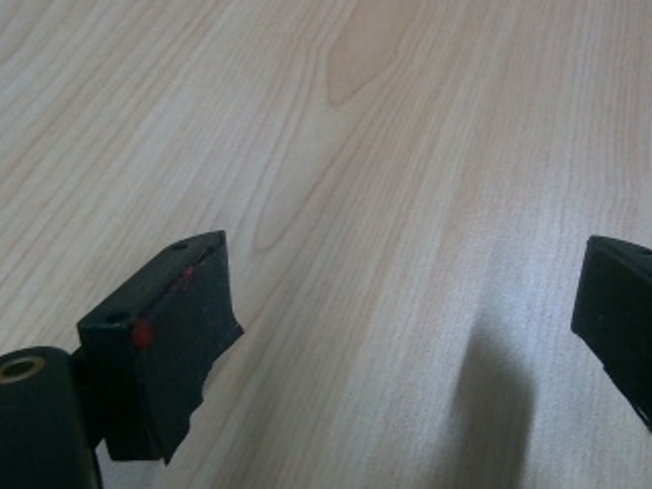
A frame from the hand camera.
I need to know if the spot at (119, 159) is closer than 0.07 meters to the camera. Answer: Nope.
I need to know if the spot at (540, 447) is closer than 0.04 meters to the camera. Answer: Nope.
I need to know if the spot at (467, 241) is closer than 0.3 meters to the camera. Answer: Yep.
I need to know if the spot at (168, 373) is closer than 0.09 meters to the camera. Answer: Yep.
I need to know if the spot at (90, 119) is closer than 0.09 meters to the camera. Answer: Nope.
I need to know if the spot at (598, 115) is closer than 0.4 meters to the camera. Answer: Yep.
